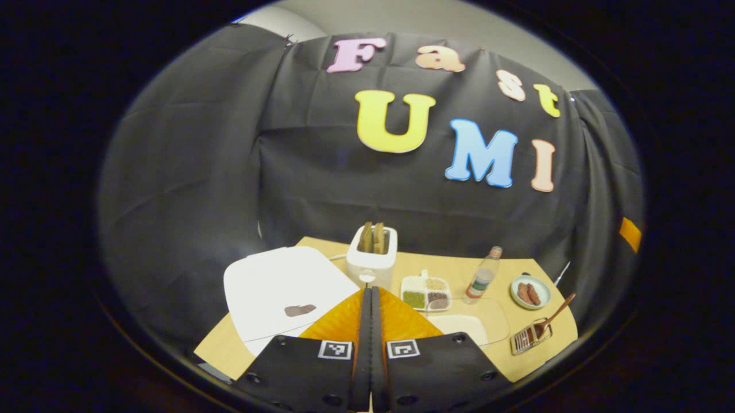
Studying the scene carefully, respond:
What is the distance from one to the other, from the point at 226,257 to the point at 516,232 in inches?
61.88

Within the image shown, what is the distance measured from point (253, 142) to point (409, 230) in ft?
3.184

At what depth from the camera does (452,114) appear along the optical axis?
0.657 meters

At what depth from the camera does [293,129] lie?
2.494ft

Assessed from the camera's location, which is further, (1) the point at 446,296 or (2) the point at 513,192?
(2) the point at 513,192

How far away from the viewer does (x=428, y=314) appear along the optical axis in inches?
17.53

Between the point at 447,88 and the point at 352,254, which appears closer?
the point at 352,254

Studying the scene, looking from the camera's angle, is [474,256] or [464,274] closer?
[464,274]

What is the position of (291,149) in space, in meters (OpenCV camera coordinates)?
(-0.383, -0.340, 0.794)

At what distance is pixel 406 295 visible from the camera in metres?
0.539

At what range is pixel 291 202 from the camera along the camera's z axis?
0.884 meters

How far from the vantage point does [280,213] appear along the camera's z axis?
2.986 ft

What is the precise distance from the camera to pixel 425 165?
0.767m

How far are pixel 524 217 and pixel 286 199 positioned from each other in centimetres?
129.4

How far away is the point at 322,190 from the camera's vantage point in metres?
0.851

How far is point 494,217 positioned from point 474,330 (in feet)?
2.118

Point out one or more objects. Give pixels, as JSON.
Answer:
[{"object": "dark button", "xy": [300, 310]}, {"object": "desk", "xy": [229, 350]}, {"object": "white rice cooker", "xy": [281, 287]}]

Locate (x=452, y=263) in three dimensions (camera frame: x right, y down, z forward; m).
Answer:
(0.382, 0.278, 0.748)
